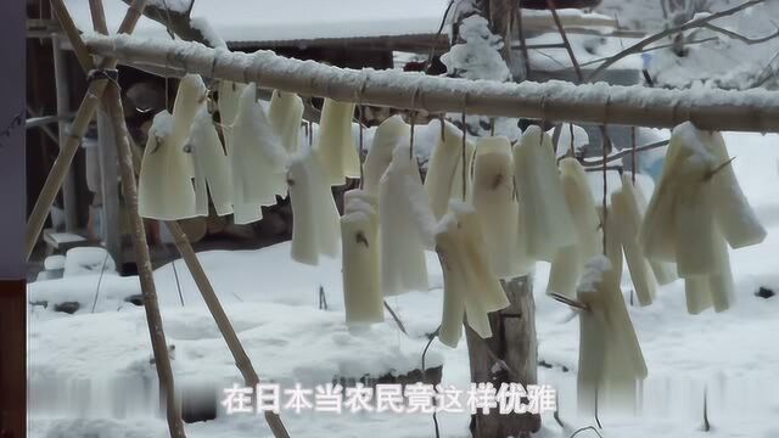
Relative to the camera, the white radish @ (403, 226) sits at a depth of 1.95 m.
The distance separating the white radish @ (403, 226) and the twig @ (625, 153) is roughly 0.87 m.
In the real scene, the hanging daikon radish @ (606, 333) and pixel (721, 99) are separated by 0.34 m, point to point.
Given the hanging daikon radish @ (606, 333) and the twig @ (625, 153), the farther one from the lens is the twig.
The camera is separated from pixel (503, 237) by 1.92 m.
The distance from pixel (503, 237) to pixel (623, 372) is 0.25 m.
